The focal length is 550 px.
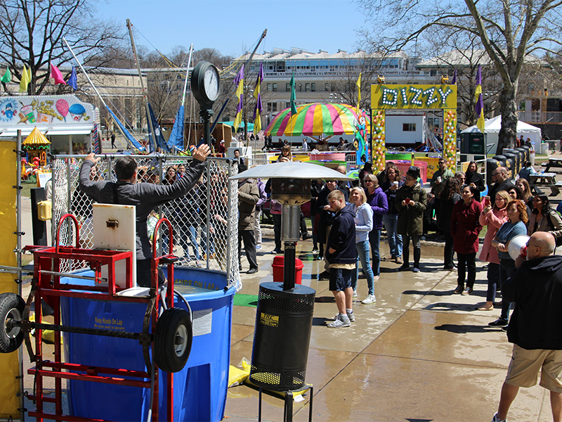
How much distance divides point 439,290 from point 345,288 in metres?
2.51

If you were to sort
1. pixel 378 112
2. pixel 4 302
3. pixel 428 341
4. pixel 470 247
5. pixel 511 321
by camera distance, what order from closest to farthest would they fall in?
pixel 4 302, pixel 511 321, pixel 428 341, pixel 470 247, pixel 378 112

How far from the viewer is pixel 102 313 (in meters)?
3.90

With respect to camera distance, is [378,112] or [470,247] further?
[378,112]

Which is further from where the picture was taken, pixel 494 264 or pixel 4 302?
pixel 494 264

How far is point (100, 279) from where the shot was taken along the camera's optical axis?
3698 millimetres

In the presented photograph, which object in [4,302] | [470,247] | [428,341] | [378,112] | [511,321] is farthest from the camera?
[378,112]

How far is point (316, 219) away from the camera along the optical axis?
1069 cm

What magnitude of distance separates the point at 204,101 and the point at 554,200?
1635cm

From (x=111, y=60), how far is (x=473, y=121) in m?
31.6

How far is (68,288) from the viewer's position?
3.89 meters

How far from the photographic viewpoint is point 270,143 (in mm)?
47366

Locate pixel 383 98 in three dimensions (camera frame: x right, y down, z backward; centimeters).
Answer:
(352, -386, -1916)

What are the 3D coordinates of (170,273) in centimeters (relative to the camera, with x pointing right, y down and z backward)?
(-73, 41, -361)

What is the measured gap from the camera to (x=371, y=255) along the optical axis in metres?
10.5

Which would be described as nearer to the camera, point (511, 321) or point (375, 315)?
point (511, 321)

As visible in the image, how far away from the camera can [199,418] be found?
4201 mm

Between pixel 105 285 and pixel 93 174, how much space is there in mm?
3362

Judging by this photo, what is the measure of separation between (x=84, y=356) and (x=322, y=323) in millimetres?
3850

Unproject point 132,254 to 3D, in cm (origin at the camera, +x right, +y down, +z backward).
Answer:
(-99, 29, -366)

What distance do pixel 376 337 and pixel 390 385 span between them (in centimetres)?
141

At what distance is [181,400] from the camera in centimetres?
409

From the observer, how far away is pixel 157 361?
3.40 m
